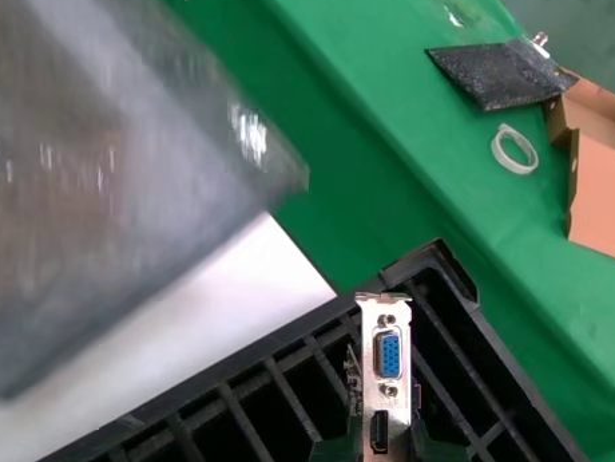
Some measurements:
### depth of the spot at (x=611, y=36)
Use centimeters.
351.5 centimeters

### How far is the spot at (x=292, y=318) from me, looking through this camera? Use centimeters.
56.9 centimeters

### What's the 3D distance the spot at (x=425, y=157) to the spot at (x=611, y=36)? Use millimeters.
3575 millimeters

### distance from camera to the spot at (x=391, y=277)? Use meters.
0.441 meters

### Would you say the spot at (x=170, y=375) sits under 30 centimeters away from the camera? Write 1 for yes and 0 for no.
0

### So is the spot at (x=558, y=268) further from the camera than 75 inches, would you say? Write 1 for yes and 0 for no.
0

